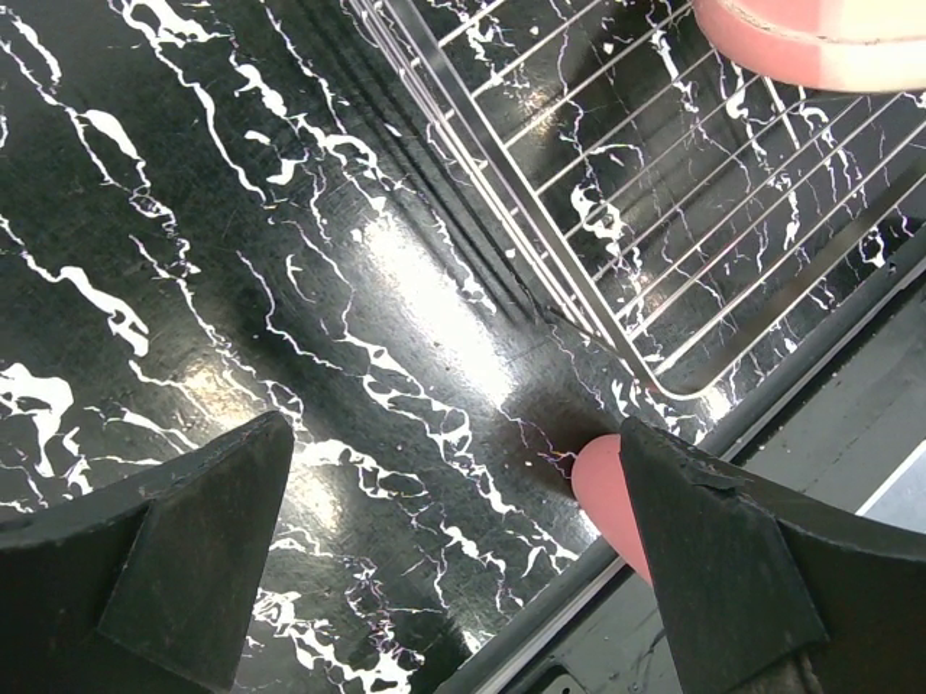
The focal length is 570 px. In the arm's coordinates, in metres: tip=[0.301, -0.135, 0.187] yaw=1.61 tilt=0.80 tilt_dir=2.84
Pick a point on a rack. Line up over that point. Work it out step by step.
Rack: at (680, 177)
Where the gripper would land: (357, 348)
Offset right in the image ≈ 0.209 m
Offset up in the image ≈ 0.106 m
Image right, in the arm's axes = (cos(yaw), sin(yaw)) = (cos(1.61), sin(1.61)) = (-0.039, 0.999)
Image up, in the arm's axes = (-sin(yaw), cos(yaw)) = (-0.999, -0.039)
Move = offset right × image right + offset up × image up = 0.209 × (-0.039, 0.999) + 0.106 × (-0.999, -0.039) = (-0.114, 0.205) m
New position = tip + move = (0.301, -0.135) + (-0.114, 0.205) = (0.187, 0.070) m
Distance to move = √((-0.114)² + 0.205²) = 0.235 m
Lined up before moving (within 0.02 m)? 0.235 ≥ 0.02, so no
